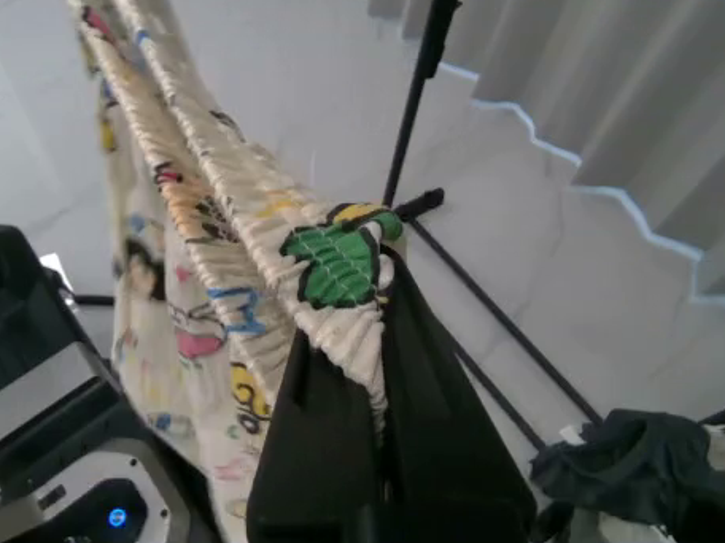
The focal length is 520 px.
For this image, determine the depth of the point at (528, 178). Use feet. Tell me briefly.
Looks like 4.9 ft.
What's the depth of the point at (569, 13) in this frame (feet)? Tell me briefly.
4.4 ft or so.
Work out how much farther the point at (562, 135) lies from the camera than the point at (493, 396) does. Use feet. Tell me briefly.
About 1.3 ft further away.
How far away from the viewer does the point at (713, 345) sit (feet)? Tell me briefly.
It's 4.1 ft away.
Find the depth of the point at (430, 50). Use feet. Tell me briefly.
The camera is 3.0 ft from the point at (430, 50).
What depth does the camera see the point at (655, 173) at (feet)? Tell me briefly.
Estimated at 4.5 ft.
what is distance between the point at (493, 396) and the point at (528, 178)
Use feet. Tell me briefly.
The distance is about 2.2 ft.
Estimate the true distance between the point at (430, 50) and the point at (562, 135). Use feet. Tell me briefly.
2.5 ft
